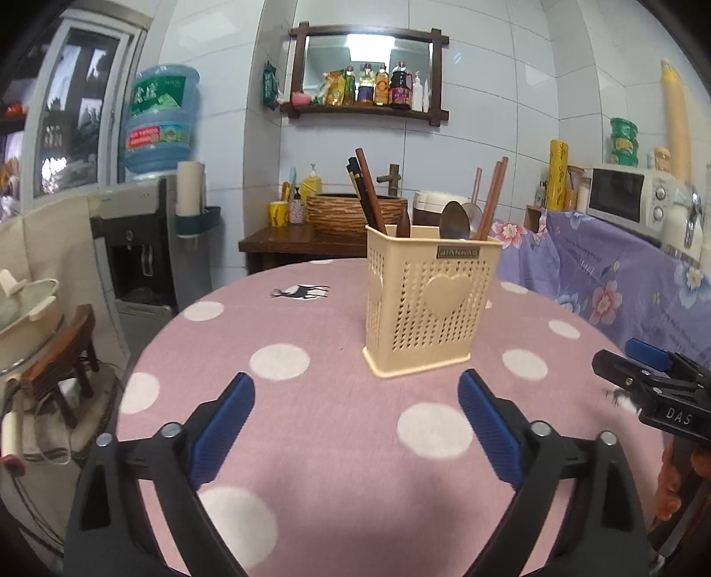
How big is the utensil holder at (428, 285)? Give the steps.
Actual size ≈ 16.6 cm
Edge pixels: (430, 369), (435, 227)
Size in pixels = √((435 - 430)² + (369 - 227)²) = 142 px
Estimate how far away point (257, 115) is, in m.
0.817
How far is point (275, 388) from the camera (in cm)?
26.4
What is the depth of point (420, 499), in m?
0.159
